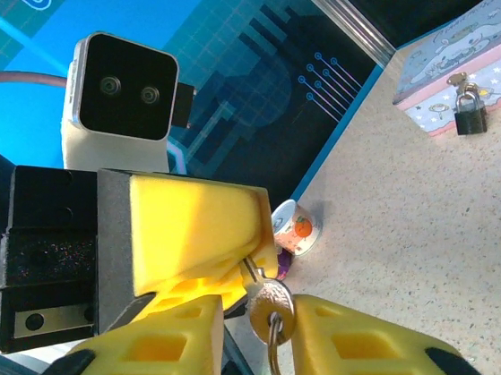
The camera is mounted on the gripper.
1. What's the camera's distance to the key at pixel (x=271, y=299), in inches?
3.6 in or so.
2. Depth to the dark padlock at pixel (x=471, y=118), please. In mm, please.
411 mm or so.
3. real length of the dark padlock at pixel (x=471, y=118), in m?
Roughly 0.051 m.
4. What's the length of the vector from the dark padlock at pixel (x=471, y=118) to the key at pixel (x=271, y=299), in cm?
I get 42.4 cm.
